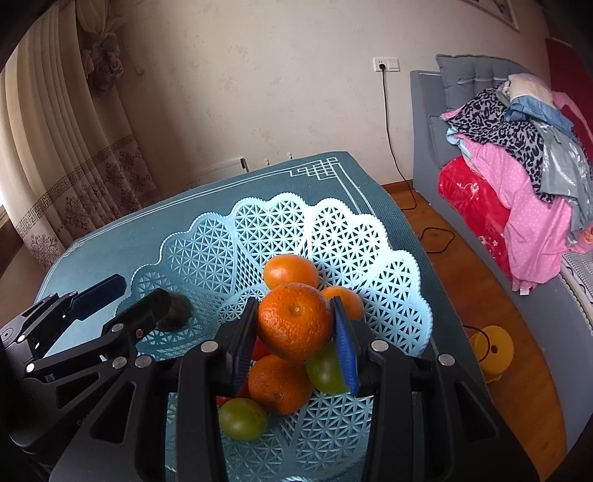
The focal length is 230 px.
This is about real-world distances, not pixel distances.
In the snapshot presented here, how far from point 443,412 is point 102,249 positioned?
531mm

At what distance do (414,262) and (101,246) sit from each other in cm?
53.4

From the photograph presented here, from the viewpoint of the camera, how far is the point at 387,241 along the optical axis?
0.481ft

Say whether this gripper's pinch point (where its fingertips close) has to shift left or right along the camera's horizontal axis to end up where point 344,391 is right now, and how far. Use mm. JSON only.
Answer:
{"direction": "right", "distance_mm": 26}

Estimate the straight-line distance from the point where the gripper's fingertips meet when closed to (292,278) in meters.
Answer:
0.039

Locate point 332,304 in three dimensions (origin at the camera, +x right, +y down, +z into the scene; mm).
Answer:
(19, 29, 110)

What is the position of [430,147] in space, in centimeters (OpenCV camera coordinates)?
(84.4, -60.5, 113.0)

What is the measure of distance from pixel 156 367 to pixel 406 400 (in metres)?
0.082

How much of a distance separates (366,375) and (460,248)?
132.9 centimetres

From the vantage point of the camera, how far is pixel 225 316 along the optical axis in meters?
0.187

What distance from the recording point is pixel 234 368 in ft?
0.225

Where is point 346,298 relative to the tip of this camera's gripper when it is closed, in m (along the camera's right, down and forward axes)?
(0.032, -0.004, 0.007)

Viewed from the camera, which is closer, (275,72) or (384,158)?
(275,72)

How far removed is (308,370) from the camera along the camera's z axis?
0.368 ft

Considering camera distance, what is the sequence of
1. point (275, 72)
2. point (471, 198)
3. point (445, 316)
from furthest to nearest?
point (275, 72)
point (471, 198)
point (445, 316)

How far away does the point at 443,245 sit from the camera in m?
1.087

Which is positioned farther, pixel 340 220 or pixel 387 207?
pixel 387 207

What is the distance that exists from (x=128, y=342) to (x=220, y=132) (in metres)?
1.309

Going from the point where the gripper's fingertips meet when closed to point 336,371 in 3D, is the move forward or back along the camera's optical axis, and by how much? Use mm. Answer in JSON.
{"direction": "back", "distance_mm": 25}

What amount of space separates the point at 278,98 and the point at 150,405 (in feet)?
4.378

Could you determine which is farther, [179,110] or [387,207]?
[179,110]

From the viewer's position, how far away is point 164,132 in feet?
3.507

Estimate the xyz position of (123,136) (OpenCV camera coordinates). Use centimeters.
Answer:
(-98.3, -62.7, 92.6)

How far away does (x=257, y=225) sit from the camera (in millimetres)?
212

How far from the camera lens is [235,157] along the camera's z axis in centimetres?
126.3

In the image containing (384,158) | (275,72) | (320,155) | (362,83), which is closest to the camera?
(320,155)

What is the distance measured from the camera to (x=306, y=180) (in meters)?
0.344
